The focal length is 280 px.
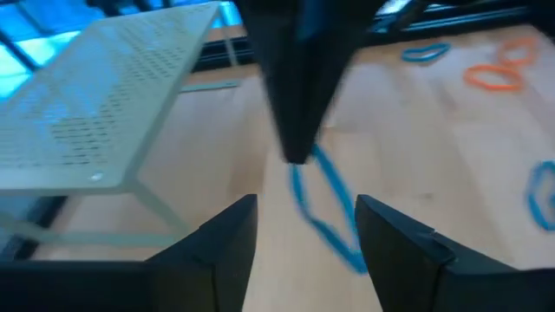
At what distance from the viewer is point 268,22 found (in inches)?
3.57

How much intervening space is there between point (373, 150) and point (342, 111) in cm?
8.4

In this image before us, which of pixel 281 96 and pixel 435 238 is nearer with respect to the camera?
pixel 435 238

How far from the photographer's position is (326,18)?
9.3 centimetres

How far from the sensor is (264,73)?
0.100 meters

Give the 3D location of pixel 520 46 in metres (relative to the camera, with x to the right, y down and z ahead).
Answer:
(0.365, -0.171, 0.422)

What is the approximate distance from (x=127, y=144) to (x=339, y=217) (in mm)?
215

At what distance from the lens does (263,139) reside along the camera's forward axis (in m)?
0.396

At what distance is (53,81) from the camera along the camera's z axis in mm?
325

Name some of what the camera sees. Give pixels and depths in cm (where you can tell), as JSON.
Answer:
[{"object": "wooden bench", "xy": [408, 148], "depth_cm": 34.1}, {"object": "pale green mesh stand", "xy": [95, 103]}]

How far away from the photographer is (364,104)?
0.404 m

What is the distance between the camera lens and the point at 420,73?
1.394 feet

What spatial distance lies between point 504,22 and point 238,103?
456 mm

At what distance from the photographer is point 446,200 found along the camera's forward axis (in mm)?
290

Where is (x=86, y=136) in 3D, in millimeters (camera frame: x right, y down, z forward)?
(-171, -20, 245)

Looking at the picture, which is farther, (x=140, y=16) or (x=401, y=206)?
(x=140, y=16)

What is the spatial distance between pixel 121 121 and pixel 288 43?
212 millimetres

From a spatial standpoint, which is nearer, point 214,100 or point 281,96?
point 281,96
